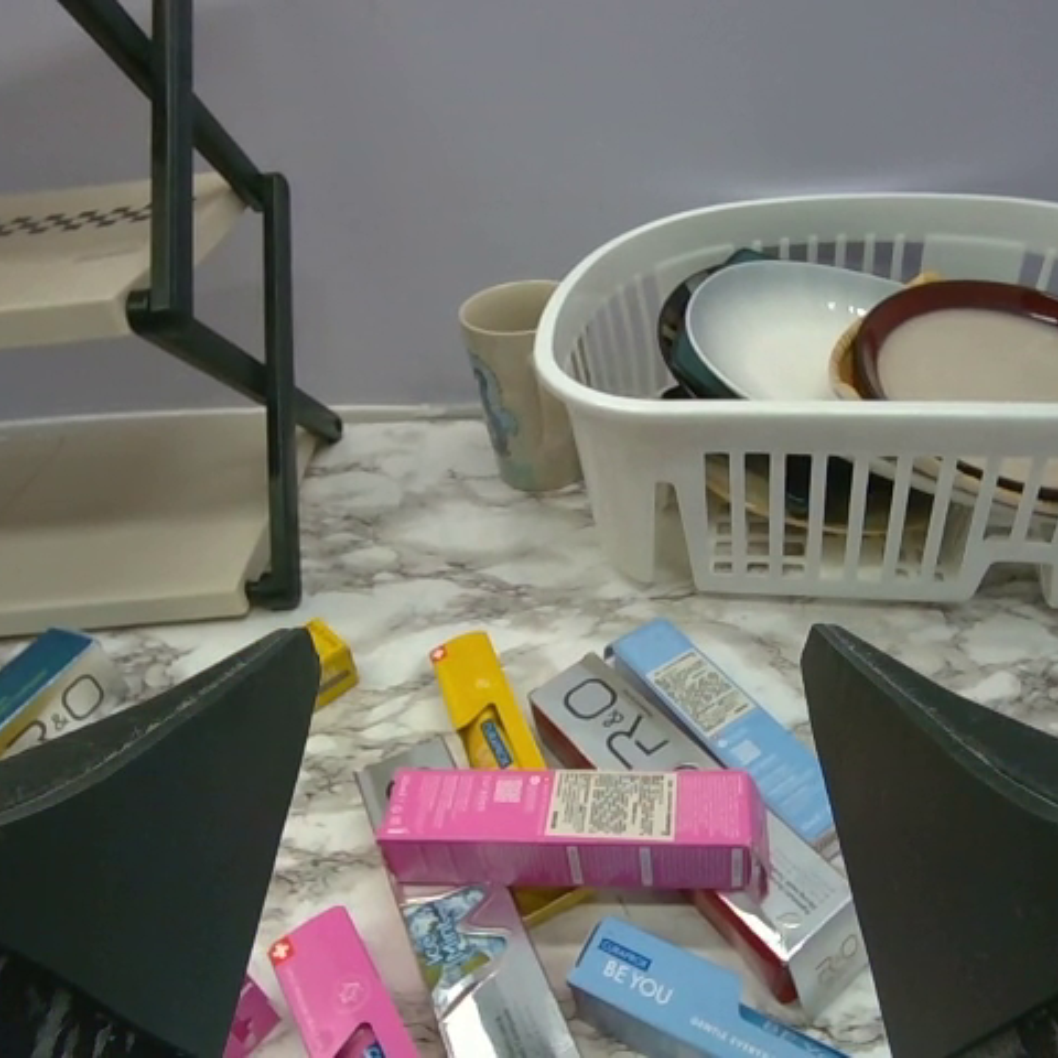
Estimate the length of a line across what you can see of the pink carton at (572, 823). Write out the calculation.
Physical span ≈ 4.7 cm
Opposite edges: (570, 885), (574, 773)
Apparent span = √((574 - 570)² + (885 - 773)²) = 112 px
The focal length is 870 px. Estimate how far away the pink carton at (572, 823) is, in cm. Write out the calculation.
Distance from the camera = focal length × physical span / apparent span = 870 × 4.7 / 112 = 36.5 cm
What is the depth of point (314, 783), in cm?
48.3
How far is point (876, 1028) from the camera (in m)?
0.359
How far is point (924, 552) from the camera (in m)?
0.502
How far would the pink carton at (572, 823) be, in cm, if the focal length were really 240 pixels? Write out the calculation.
Distance from the camera = focal length × physical span / apparent span = 240 × 4.7 / 112 = 10.1 cm
